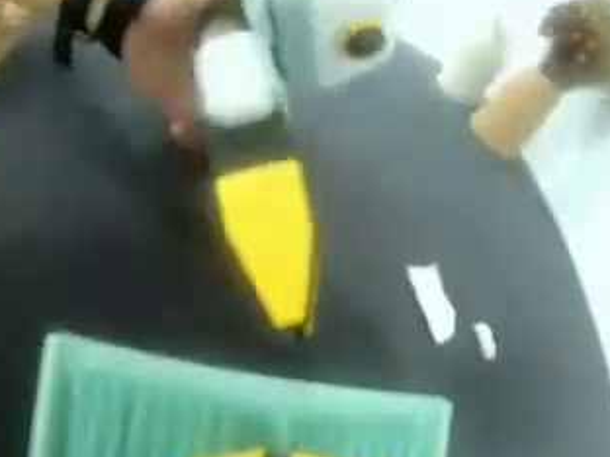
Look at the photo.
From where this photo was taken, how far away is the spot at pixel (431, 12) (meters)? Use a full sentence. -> Measured from the camera, the spot at pixel (431, 12) is 1.001 metres away.
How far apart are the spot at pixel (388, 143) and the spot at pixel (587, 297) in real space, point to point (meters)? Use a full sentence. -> The segment joining the spot at pixel (388, 143) and the spot at pixel (587, 297) has a length of 0.355 metres.
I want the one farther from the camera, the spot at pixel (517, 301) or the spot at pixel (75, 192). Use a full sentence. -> Comparing the spot at pixel (517, 301) with the spot at pixel (75, 192), the object at greater depth is the spot at pixel (517, 301).
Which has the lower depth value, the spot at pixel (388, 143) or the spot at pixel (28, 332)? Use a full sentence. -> Of the spot at pixel (388, 143) and the spot at pixel (28, 332), the camera is closer to the spot at pixel (28, 332).
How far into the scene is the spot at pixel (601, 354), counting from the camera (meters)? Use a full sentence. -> From the lens, the spot at pixel (601, 354) is about 0.395 metres away.
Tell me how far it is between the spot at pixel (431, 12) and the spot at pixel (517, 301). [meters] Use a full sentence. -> The vector from the spot at pixel (431, 12) to the spot at pixel (517, 301) has a length of 0.953 metres.
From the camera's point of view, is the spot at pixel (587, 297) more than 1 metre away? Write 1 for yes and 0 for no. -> 0
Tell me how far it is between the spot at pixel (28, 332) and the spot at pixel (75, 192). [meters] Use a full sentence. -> The distance separating the spot at pixel (28, 332) and the spot at pixel (75, 192) is roughly 0.083 metres.
